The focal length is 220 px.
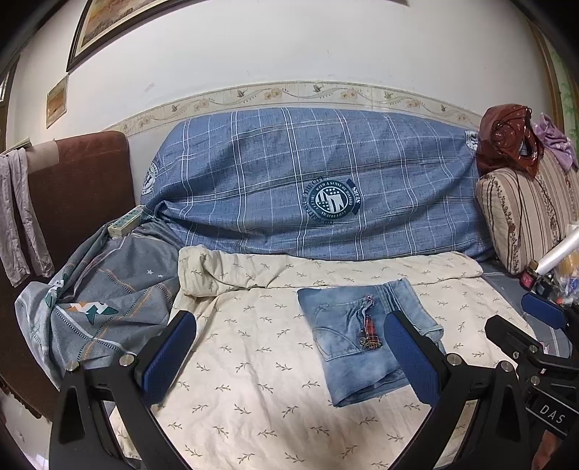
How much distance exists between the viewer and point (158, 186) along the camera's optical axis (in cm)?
56.9

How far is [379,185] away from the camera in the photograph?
0.593m

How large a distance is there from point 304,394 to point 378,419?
0.120 metres

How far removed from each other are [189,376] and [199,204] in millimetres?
455

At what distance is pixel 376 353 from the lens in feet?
0.829

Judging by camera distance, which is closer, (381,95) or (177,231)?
(177,231)

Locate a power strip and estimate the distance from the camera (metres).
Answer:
[125,221], 0.538 metres

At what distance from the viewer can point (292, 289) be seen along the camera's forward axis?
0.508 meters

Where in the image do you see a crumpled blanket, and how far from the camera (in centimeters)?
(107, 307), 30.0 centimeters

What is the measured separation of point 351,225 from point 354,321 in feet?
0.994

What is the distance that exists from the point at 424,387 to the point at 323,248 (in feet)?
1.736

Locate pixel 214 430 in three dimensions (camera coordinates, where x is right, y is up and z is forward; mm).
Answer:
(-107, -271, 208)

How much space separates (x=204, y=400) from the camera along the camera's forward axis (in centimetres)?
25.2

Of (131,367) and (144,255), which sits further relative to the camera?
(144,255)

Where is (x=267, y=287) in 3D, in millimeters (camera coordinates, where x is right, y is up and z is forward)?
(-53, -126, 522)

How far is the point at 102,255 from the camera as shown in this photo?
399mm

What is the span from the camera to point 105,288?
0.328 meters

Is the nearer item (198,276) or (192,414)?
(192,414)

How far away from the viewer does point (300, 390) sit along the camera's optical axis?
27.3 centimetres
